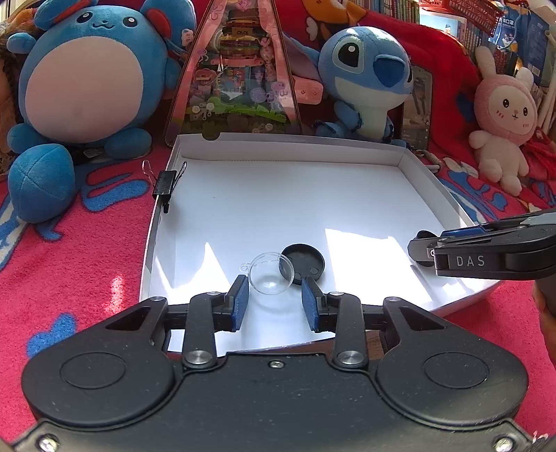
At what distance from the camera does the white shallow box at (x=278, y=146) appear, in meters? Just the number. 0.289
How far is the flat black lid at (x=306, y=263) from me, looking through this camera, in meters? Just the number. 0.189
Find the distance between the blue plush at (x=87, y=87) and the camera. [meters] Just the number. 0.188
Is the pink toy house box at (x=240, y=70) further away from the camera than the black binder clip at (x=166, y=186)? Yep
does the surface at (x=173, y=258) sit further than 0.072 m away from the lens Yep
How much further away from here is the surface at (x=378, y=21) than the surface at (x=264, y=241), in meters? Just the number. 0.119
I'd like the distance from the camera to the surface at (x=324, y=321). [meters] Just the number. 0.101
